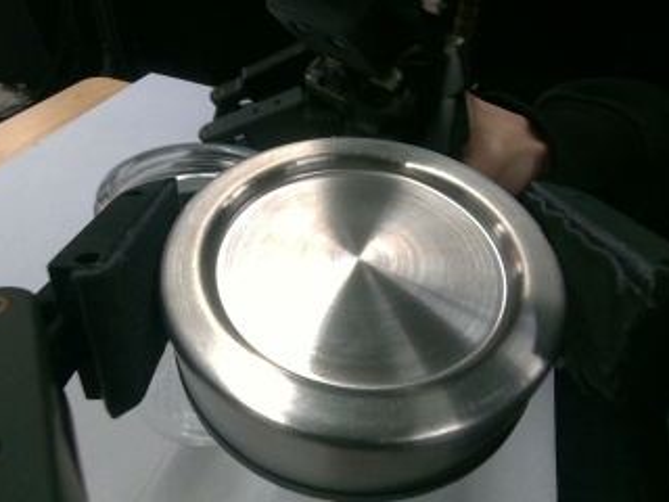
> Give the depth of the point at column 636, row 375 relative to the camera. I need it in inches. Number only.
3.1
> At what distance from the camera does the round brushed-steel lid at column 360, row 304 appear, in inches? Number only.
3.3
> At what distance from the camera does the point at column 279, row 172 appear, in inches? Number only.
4.1
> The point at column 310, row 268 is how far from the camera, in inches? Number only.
3.5
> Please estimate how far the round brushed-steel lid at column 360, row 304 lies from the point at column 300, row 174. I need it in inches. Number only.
1.5
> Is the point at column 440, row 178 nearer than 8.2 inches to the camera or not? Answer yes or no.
Yes.
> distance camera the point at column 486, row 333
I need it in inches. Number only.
3.1
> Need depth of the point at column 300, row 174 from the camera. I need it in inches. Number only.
4.2
